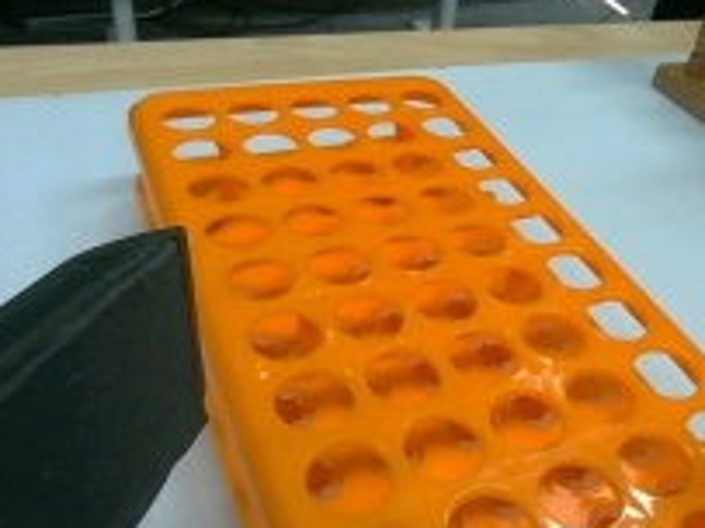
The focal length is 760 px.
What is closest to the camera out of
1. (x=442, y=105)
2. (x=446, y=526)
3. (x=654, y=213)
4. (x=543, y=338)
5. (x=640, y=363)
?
(x=446, y=526)

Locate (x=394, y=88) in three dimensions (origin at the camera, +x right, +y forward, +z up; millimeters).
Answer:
(18, 308, 72)

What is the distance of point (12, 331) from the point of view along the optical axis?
0.072 m

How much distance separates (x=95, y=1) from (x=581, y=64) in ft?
5.948

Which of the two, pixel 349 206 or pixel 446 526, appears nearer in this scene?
pixel 446 526

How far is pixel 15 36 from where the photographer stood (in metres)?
1.818

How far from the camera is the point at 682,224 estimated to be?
334 mm

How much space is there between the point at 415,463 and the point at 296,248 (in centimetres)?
7.6

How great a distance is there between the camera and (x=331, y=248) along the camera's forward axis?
22.5cm

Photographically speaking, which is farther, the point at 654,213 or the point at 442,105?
the point at 654,213

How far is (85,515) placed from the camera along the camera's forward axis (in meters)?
0.074

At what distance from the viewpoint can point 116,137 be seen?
1.159 ft

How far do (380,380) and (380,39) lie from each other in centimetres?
37.2

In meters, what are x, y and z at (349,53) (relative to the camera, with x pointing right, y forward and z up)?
(-0.001, 0.494, 0.137)

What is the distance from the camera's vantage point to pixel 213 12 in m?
2.009

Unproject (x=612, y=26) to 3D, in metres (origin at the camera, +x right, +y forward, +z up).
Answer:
(0.212, 0.585, 0.196)

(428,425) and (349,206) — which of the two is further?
(349,206)

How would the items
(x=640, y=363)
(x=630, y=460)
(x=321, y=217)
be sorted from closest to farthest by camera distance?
(x=630, y=460)
(x=321, y=217)
(x=640, y=363)

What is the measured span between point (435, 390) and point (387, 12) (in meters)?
2.082

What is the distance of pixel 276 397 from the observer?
0.182 meters

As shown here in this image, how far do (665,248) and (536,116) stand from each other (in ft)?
0.396

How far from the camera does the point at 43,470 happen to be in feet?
0.225

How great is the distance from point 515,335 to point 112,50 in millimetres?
351
